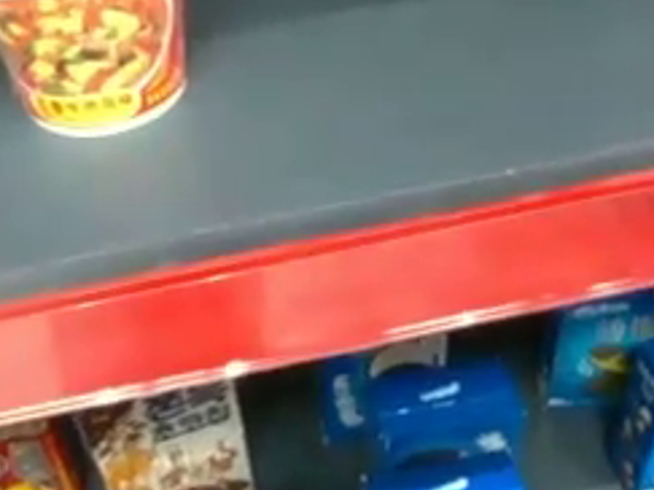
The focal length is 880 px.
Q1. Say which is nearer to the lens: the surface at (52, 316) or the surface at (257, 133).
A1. The surface at (52, 316)

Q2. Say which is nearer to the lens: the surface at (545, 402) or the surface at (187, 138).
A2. The surface at (187, 138)

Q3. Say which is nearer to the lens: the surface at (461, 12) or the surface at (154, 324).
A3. The surface at (154, 324)

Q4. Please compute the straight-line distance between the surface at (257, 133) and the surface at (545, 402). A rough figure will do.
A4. Approximately 47 cm

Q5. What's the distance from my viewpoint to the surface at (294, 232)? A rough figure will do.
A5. Approximately 28 cm

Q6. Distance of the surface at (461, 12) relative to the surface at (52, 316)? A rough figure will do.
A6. Approximately 21 cm

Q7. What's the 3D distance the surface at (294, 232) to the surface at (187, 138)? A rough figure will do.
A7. Approximately 6 cm

